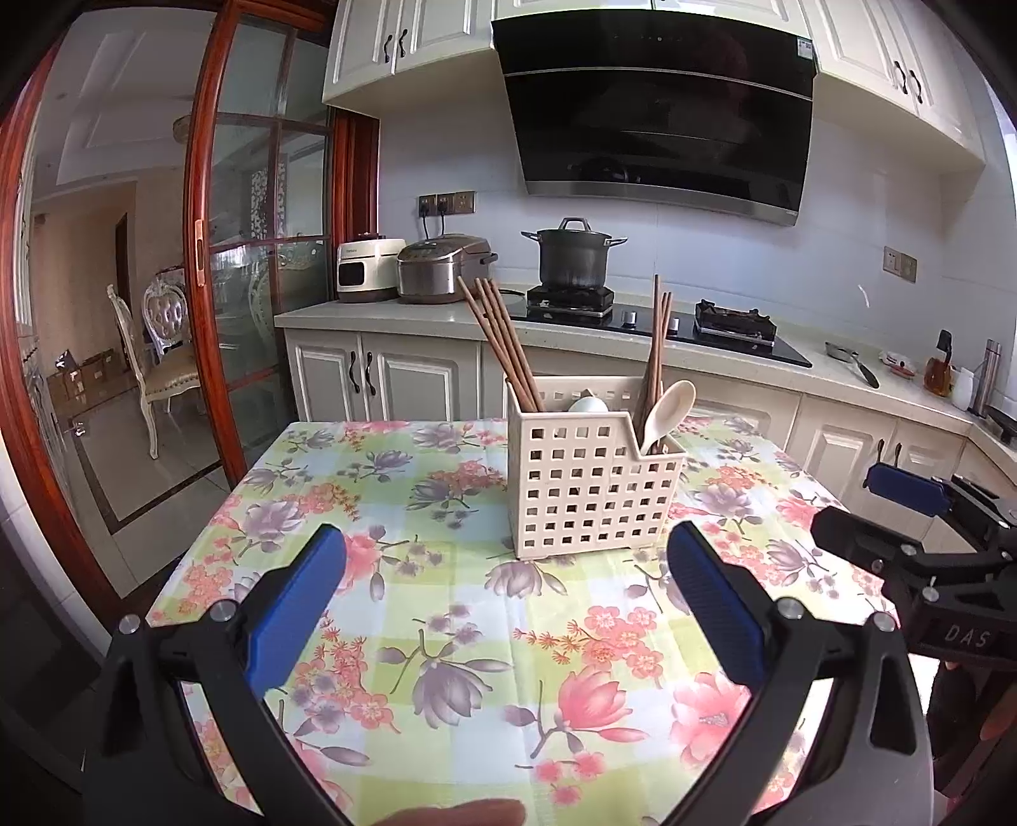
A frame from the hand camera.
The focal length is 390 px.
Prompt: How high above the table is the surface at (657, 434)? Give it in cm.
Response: 10.8

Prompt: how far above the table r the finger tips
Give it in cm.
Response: 17.6

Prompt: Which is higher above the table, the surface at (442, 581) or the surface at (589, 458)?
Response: surface at (589, 458)

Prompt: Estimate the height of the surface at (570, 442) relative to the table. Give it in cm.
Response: 12.5

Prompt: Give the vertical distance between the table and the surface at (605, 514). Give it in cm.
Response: 5.3

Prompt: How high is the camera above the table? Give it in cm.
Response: 26.2

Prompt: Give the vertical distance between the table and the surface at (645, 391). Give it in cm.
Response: 14.1

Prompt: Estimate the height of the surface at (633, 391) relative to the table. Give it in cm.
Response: 13.7

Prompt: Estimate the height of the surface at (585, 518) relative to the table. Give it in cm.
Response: 5.0

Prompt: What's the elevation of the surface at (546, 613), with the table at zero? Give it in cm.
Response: 0.0

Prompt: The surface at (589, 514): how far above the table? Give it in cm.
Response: 5.4

